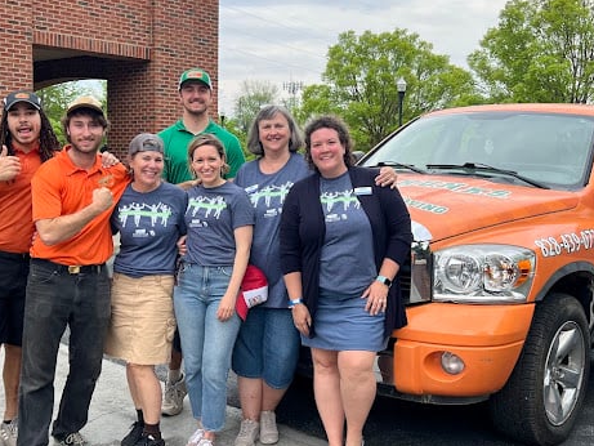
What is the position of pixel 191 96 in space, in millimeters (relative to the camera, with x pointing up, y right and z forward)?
(724, -603, 4141)

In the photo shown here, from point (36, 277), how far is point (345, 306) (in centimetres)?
143

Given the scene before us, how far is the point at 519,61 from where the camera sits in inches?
1184

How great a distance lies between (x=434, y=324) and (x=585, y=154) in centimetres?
181

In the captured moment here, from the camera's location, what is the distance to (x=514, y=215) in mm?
3785

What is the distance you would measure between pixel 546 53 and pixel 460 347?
28825 mm

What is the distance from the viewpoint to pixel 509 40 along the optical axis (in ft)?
100

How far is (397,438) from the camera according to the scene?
13.3ft

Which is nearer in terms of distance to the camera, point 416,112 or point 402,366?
point 402,366

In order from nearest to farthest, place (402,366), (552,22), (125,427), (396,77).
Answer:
1. (402,366)
2. (125,427)
3. (552,22)
4. (396,77)

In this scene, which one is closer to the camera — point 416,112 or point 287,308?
point 287,308

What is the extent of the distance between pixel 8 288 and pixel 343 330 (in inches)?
63.7

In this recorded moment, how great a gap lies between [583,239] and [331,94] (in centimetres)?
3794

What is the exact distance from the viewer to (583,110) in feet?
16.1

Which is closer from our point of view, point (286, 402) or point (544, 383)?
point (544, 383)

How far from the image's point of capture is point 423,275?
11.5 ft

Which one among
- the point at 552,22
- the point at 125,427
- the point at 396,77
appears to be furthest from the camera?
the point at 396,77

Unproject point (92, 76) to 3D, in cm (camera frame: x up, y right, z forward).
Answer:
(306, -428, 1511)

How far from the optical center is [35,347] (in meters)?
3.35

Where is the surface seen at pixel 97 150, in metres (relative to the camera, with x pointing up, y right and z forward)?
(0.35, -0.97, 3.50)

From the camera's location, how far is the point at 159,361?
3643 millimetres

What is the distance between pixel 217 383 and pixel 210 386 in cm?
4

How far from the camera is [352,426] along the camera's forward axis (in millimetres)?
3465
